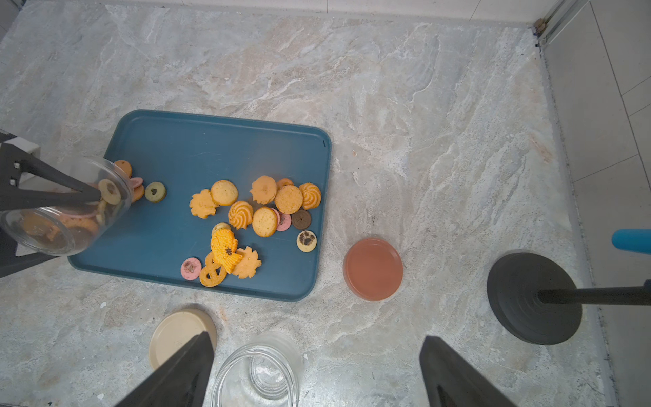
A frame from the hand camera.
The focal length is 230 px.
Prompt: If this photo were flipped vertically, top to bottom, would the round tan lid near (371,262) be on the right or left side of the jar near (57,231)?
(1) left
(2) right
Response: 2

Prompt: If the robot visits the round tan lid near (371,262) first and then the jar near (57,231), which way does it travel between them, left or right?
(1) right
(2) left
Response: 2

